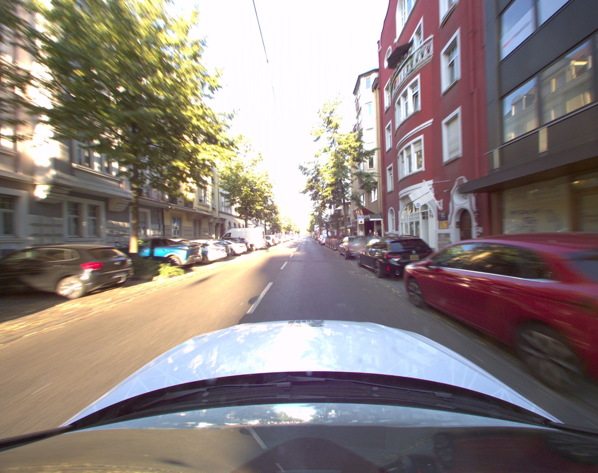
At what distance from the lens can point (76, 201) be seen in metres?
12.1

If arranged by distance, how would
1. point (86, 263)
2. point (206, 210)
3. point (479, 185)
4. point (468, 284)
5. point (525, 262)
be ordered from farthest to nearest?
point (206, 210) → point (479, 185) → point (86, 263) → point (468, 284) → point (525, 262)

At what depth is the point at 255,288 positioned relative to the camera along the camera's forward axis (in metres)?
6.90

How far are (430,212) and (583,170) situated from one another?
7.50 m

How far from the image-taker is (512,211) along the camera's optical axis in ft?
27.0

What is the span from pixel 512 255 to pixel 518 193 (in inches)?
296

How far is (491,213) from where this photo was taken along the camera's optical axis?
29.8ft

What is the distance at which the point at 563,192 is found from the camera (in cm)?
656

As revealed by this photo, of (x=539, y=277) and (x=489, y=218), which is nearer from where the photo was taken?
(x=539, y=277)

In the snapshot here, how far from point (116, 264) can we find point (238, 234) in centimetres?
1833

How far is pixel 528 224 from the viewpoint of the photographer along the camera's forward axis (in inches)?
300

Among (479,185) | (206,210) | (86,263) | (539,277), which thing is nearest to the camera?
(539,277)

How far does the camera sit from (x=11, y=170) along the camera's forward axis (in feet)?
30.9

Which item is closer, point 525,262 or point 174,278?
point 525,262

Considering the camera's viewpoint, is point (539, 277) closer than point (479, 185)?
Yes

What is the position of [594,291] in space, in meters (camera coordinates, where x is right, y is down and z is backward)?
(2.48, 0.47, -1.91)

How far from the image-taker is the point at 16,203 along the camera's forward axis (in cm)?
976

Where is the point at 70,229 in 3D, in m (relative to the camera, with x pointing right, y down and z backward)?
(-12.40, -0.31, -11.94)

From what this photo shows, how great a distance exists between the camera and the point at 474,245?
332cm

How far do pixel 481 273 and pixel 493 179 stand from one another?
616cm

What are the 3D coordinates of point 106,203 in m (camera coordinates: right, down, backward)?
(-12.20, -1.95, -13.86)

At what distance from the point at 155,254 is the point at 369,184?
15.7m

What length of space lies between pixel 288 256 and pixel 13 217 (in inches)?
564
